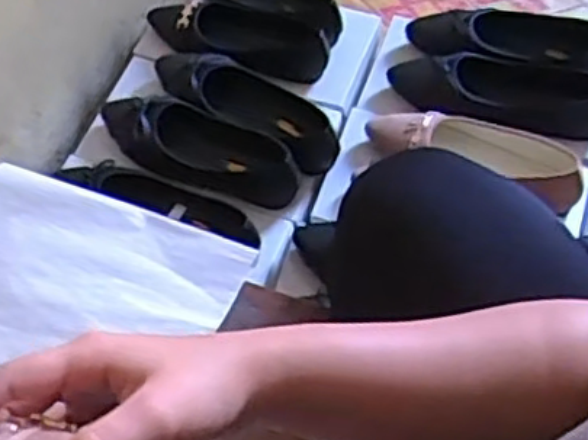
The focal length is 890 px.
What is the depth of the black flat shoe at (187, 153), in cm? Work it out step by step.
Edge pixels: (101, 111), (299, 189)
True size across the line of sight ≈ 24.3 cm
Size in pixels = √((299 - 101)² + (189 - 111)²) = 213 px
Distance from the camera = focal length × true size / size in pixels = 890 × 24.3 / 213 = 101.5 cm
